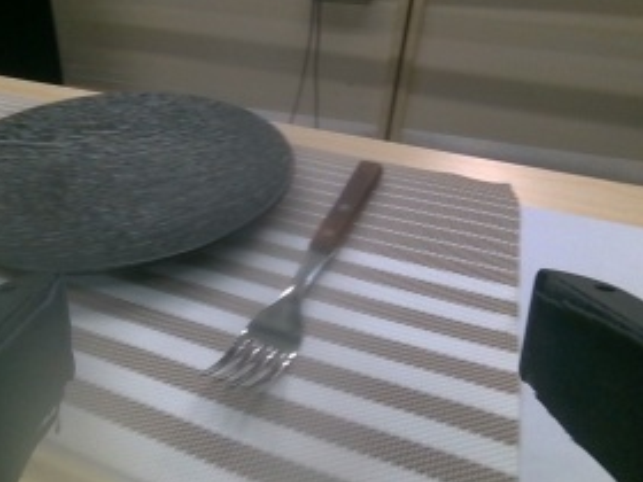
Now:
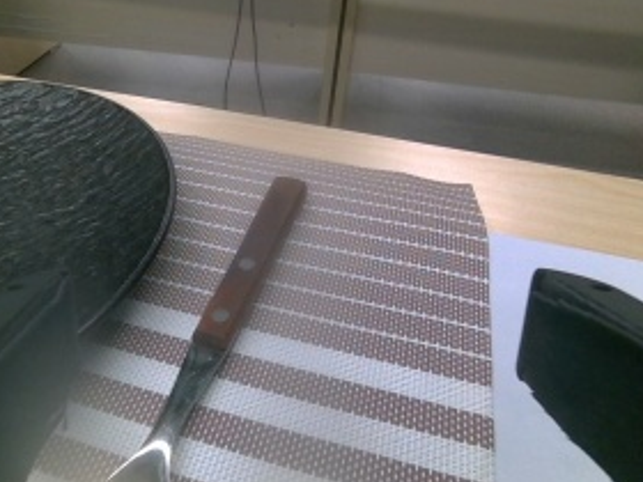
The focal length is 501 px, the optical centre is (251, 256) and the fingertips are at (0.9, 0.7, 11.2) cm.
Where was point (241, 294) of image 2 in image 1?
[341, 224]
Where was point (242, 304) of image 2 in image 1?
[341, 230]
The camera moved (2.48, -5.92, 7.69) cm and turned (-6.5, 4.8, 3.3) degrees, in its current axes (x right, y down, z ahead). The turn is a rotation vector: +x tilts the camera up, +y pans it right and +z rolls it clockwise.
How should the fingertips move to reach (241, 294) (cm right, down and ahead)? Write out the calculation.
Same point in image 1: (341, 224)
Lens distortion: small
Corrected for the turn = (341, 224) rotated by (6.5, -4.8, -3.3) degrees = (296, 163)
Parallax in y = 163 - 294 = -131 px
Pixels from centre = 163 - 256 = -93 px
Depth = (focal length * move down - pixels from centre * move ahead) / parallax = (501 * (-5.92) - (-93) * 7.69) / (-131) = (-2965.92 - (-715.17)) / (-131) = -2250.75 / (-131) = 17.2 cm
Right of the camera = (x - centre x) * depth / focal length = (241 - 251) * 17.2 / 501 = -0.3 cm
Down from the camera = (y - centre y) * depth / focal length = (294 - 256) * 17.2 / 501 = 1.3 cm
From the fingertips = (right, down, depth) - fingertips = (-0.3, 1.3, 17.2) - (0.9, 0.7, 11.2) = (-1.2, 0.6, 6.0) cm
Between the fingers? no
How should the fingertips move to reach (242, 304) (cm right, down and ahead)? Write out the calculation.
Same point in image 1: (341, 230)
Lens distortion: small
Corrected for the turn = (341, 230) rotated by (6.5, -4.8, -3.3) degrees = (296, 169)
Parallax in y = 169 - 304 = -135 px
Pixels from centre = 169 - 256 = -87 px
Depth = (focal length * move down - pixels from centre * move ahead) / parallax = (501 * (-5.92) - (-87) * 7.69) / (-135) = (-2965.92 - (-669.03)) / (-135) = -2296.89 / (-135) = 17.0 cm
Right of the camera = (x - centre x) * depth / focal length = (242 - 251) * 17.0 / 501 = -0.3 cm
Down from the camera = (y - centre y) * depth / focal length = (304 - 256) * 17.0 / 501 = 1.6 cm
From the fingertips = (right, down, depth) - fingertips = (-0.3, 1.6, 17.0) - (0.9, 0.7, 11.2) = (-1.2, 0.9, 5.8) cm
Between the fingers? no
